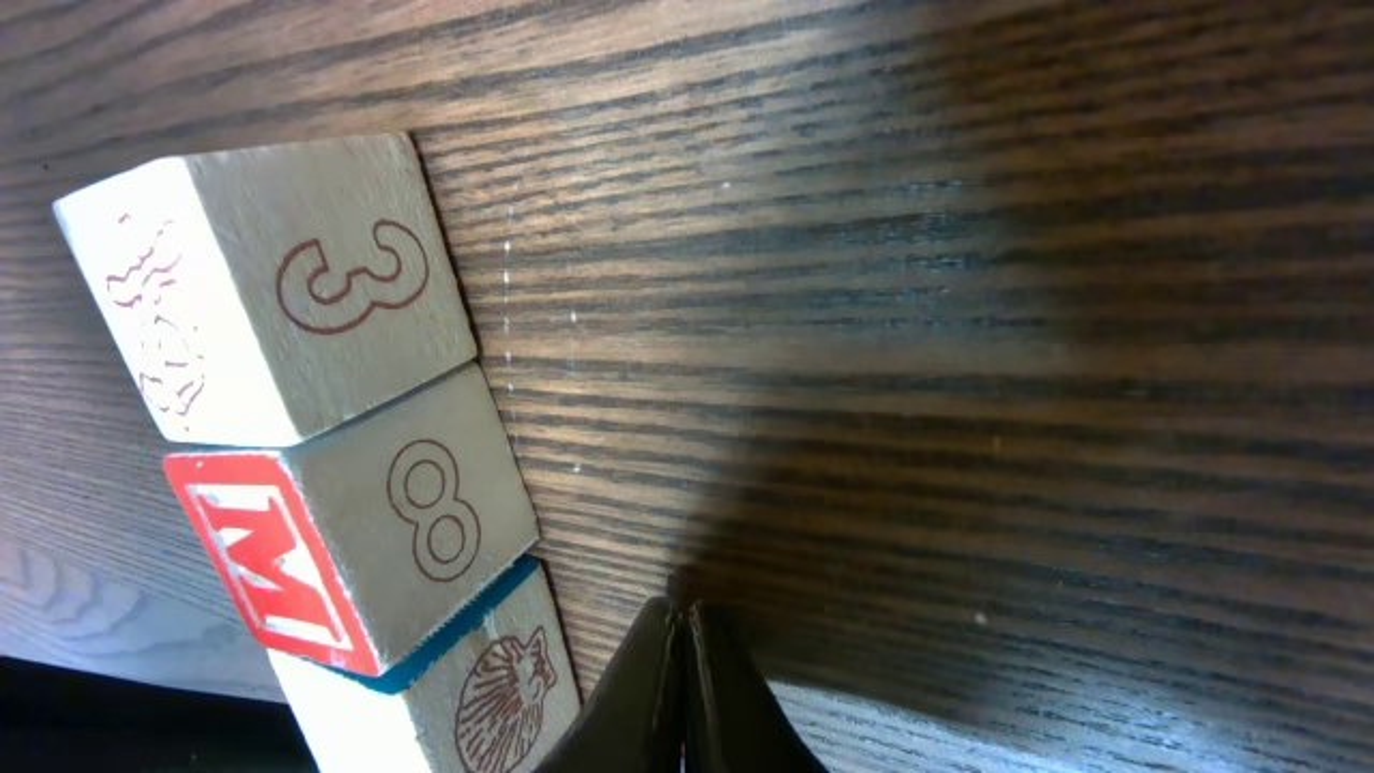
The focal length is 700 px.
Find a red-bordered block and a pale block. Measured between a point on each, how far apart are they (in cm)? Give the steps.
Red-bordered block: pixel (237, 486), depth ~ 8.1 cm
Pale block: pixel (260, 250), depth ~ 7.0 cm
Gap across the image ~ 2.7 cm
Depth gap = 8.1 - 7.0 = 1.1 cm
Distance = sqrt(gap across the image**2 + depth gap**2) = sqrt(2.7**2 + 1.1**2) = 2.9 cm
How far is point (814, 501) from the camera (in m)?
0.080
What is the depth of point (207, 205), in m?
0.066
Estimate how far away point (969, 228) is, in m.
0.062
